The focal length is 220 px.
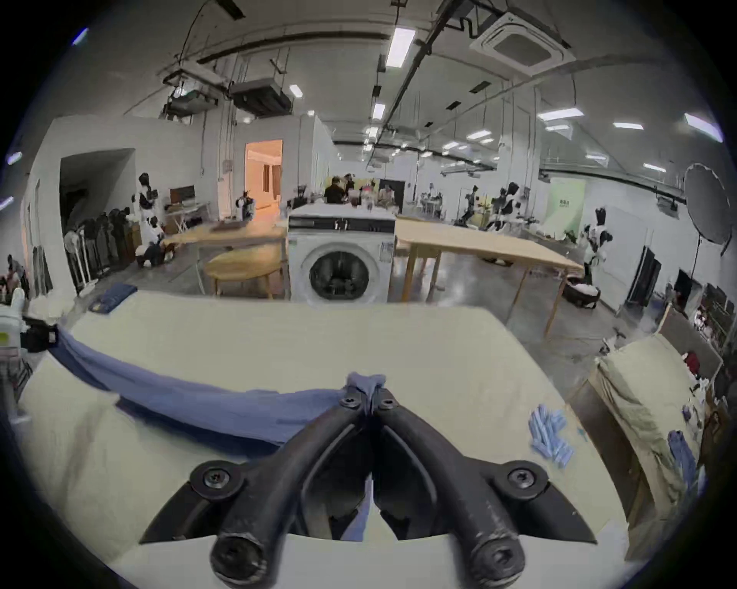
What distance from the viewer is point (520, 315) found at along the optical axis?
1.950 meters

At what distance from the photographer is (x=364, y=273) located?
4.114ft

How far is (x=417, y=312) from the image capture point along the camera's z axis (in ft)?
2.606

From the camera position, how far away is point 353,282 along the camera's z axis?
4.265 ft

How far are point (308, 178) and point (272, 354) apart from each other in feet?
18.926

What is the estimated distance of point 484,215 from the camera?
219.19 inches

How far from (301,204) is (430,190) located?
227.22 inches

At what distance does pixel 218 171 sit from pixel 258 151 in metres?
1.487

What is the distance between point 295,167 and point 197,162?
2704 millimetres

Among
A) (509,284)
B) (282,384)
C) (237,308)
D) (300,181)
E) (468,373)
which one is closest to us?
(282,384)

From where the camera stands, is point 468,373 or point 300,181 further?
point 300,181

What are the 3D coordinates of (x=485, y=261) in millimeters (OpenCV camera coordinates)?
(2193, -622, 3683)

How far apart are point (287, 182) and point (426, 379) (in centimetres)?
603.5

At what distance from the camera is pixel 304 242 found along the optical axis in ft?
3.627

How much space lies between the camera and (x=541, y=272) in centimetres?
334.1

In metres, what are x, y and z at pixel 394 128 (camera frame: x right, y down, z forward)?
(0.868, -5.662, 6.020)

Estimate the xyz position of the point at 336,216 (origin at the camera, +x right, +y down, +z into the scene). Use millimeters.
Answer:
(-162, -399, 1062)

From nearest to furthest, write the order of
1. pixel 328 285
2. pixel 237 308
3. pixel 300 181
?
1. pixel 237 308
2. pixel 328 285
3. pixel 300 181

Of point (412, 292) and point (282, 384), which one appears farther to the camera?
point (412, 292)

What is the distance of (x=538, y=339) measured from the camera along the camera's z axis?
5.153 ft

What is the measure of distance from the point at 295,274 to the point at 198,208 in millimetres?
4505

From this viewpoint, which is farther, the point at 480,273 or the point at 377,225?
the point at 480,273

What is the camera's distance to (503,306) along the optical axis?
2096 millimetres
